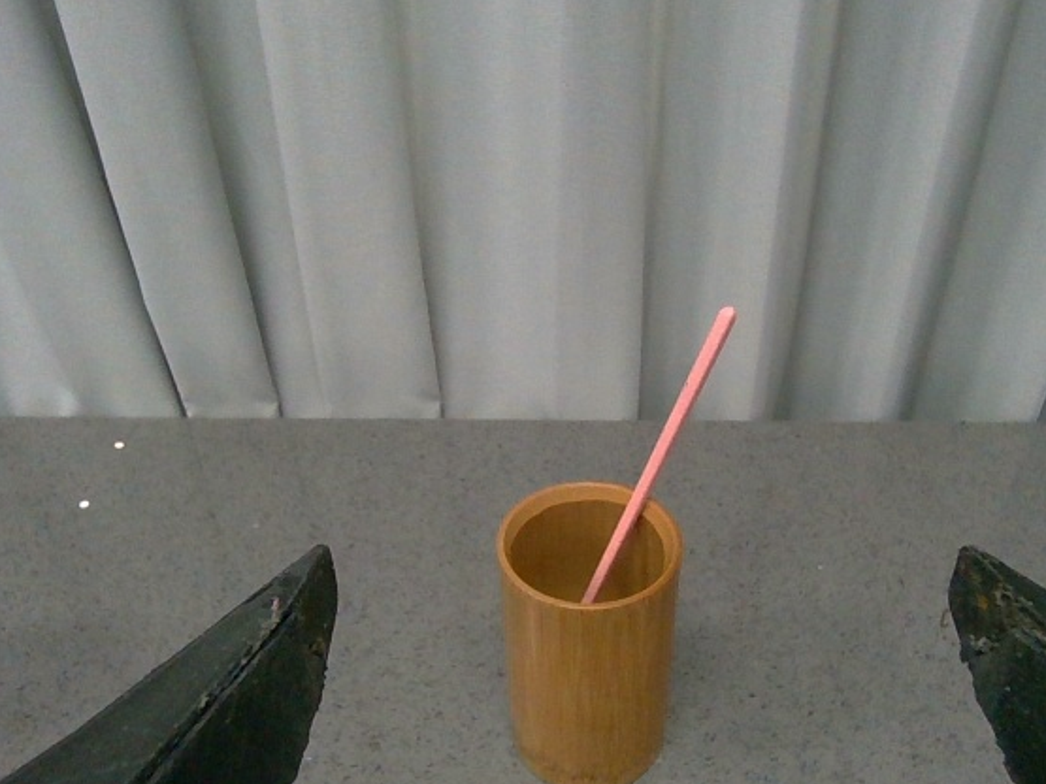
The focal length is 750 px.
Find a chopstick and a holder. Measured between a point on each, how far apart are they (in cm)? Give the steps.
Chopstick: pixel (660, 455), depth ≈ 33.8 cm
Holder: pixel (588, 692), depth ≈ 31.8 cm
Offset across the image ≈ 10.5 cm
Depth offset = 33.8 - 31.8 = 2.0 cm
Total distance = √(offset across the image² + depth offset²) = √(10.5² + 2.0²) = 10.7 cm
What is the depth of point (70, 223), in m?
0.553
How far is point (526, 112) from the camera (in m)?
0.518
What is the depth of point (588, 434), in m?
0.619
